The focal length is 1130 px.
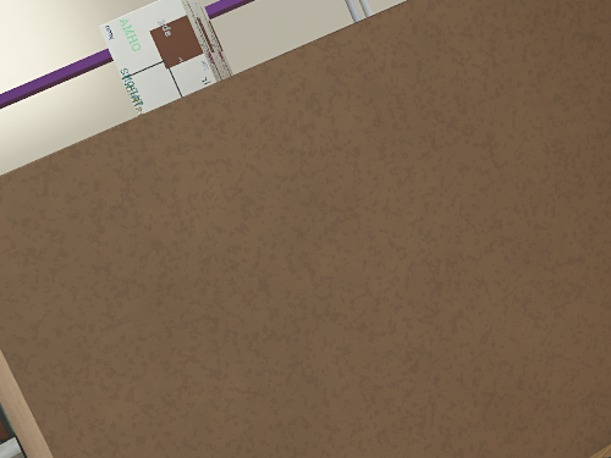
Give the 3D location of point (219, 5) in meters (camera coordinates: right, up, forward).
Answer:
(-0.151, 0.392, 1.975)

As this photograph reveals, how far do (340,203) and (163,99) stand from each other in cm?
36.6

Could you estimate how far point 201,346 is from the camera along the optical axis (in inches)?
17.50

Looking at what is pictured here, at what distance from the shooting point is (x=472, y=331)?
0.488 meters

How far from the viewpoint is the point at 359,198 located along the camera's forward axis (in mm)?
469

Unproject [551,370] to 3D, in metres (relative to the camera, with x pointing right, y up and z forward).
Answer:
(0.110, -0.063, 0.502)

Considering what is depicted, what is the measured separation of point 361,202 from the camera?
1.538 feet

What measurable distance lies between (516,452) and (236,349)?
0.454ft

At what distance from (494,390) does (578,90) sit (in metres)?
0.140

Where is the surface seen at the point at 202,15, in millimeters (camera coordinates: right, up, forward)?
(-85, 177, 932)

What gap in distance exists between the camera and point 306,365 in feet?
1.510

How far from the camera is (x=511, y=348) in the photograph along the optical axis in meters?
0.495

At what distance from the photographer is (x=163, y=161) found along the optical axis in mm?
439

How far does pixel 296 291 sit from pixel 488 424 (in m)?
0.107

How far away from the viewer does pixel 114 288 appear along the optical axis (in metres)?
0.432

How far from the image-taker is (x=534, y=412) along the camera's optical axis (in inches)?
19.64
